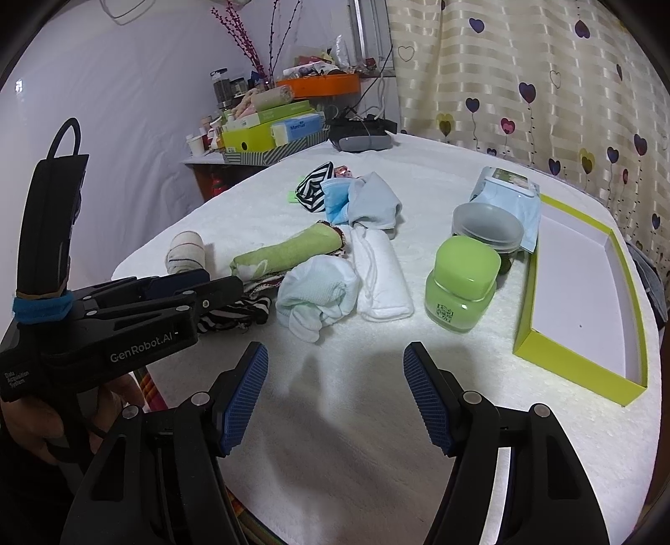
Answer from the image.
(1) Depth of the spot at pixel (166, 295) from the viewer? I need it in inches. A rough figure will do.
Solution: approx. 7 in
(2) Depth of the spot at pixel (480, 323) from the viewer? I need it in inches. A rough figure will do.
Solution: approx. 7 in
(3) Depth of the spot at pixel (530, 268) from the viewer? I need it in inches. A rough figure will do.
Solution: approx. 8 in
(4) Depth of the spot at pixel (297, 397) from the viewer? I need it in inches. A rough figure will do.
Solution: approx. 7 in
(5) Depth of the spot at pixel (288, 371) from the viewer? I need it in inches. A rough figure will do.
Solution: approx. 7 in
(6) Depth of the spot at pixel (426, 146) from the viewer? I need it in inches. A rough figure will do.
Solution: approx. 21 in
